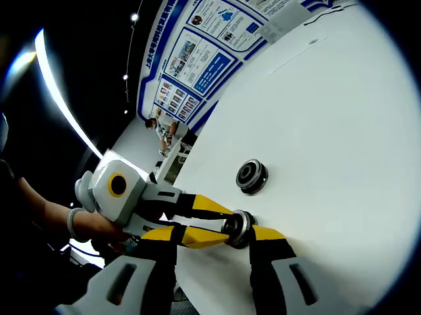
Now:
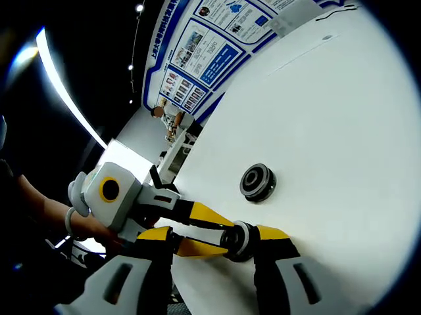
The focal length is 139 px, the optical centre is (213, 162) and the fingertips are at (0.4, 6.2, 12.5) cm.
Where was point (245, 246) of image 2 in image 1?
[244, 232]
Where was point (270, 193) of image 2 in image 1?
[262, 185]
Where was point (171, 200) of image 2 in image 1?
[174, 194]
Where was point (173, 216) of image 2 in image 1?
[176, 210]
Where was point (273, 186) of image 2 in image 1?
[265, 178]
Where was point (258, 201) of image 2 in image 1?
[253, 192]
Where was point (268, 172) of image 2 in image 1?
[260, 166]
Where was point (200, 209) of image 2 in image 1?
[201, 200]
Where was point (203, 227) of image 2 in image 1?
[204, 218]
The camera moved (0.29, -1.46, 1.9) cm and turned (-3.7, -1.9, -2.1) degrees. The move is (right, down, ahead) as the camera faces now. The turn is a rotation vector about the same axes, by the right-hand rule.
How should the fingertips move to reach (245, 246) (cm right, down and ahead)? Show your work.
Match in image 1: (244, 232)
Lens distortion: too large to triangulate
Depth by eye ≈ 10.5 cm
Right of the camera ≈ 2.9 cm
Down from the camera ≈ 7.5 cm
From the fingertips = (right, down, depth) - fingertips = (2.9, 7.5, 10.5) - (0.4, 6.2, 12.5) = (2.5, 1.3, -2.0) cm
Between the fingers? maybe
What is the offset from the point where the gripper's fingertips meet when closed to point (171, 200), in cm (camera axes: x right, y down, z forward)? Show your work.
Match in image 1: (174, 194)
Lens distortion: small
With the camera's turn undone = (174, 194) rotated by (3.7, 1.9, 2.1) degrees = (178, 183)
Shift in y = 183 - 200 = -17 px
Pixels from centre = 183 - 162 = 21 px
Depth = (focal length × move down - pixels from centre × move ahead) / shift = (139 × (-1.46) - 21 × 1.9) / (-17) = (-202.94 - 39.9) / (-17) = -242.84 / (-17) = 14.3 cm
Right of the camera ≈ -4.5 cm
Down from the camera ≈ 4.2 cm
From the fingertips = (right, down, depth) - fingertips = (-4.5, 4.2, 14.3) - (0.4, 6.2, 12.5) = (-4.9, -2.0, 1.8) cm
Between the fingers? no
